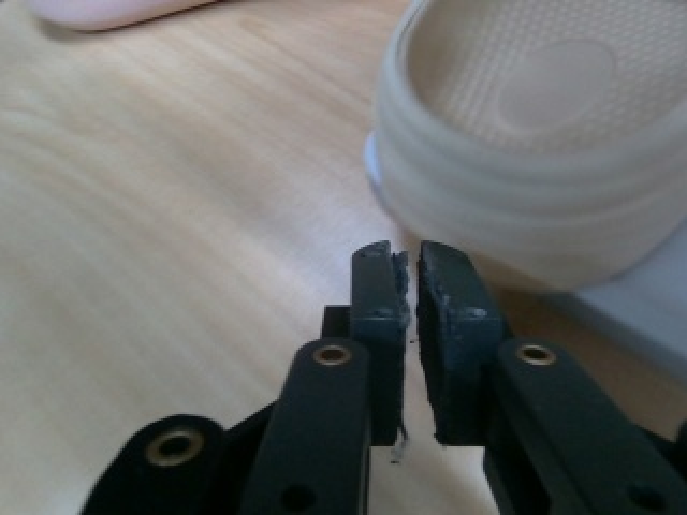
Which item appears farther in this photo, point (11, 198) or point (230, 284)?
point (11, 198)

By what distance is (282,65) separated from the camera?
0.209m

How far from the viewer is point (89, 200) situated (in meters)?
0.194

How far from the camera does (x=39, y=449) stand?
5.79 inches

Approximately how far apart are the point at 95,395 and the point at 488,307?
133 millimetres

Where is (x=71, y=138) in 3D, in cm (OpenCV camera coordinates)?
(-12.2, -5.4, 21.6)

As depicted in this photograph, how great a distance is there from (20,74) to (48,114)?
0.045 metres

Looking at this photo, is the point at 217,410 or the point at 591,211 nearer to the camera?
the point at 591,211

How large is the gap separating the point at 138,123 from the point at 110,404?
0.124 metres

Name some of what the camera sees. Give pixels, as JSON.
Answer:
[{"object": "cream clog", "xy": [604, 129]}]

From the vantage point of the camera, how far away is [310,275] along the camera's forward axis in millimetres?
155

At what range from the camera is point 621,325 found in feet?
0.387

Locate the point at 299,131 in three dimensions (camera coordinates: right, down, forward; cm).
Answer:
(-1.7, -5.0, 18.8)

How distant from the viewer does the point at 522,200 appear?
3.57 inches

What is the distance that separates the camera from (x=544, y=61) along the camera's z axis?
4.87 inches

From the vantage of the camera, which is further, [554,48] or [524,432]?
[554,48]

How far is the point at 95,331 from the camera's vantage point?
6.44 inches

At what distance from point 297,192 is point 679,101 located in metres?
0.120
